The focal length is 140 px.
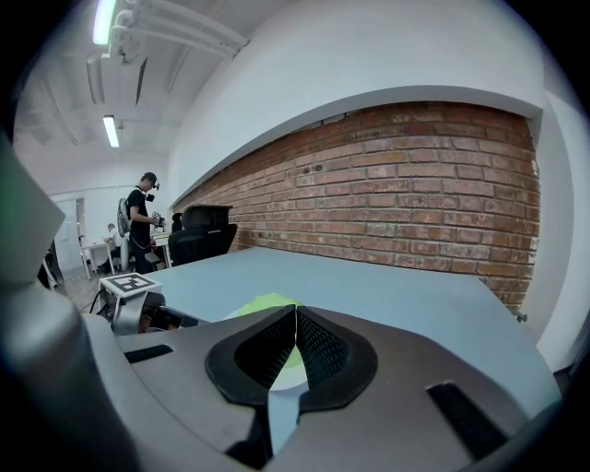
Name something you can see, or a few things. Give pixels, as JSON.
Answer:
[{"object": "cabbage", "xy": [262, 303]}, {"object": "person", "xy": [140, 221]}]

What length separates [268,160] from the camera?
2.611 feet

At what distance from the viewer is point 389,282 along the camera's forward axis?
376 mm

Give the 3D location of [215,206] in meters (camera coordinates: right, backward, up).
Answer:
(-0.456, -0.708, 0.167)

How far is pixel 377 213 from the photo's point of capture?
49.9 centimetres

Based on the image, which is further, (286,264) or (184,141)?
(184,141)

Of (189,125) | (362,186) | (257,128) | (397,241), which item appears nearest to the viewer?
(397,241)

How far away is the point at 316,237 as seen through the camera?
26.62 inches

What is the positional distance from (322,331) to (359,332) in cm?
2.2

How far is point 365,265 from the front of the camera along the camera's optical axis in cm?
51.7

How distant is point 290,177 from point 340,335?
75.6cm

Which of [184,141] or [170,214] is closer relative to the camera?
[184,141]

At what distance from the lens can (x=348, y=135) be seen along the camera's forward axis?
51.0cm

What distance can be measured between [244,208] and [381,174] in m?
0.899

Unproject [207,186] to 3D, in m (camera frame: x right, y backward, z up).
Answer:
(-1.020, -1.395, 0.577)

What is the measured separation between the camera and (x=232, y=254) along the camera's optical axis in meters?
0.755

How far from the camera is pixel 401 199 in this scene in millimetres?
438

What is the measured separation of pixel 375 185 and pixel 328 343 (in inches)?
22.66
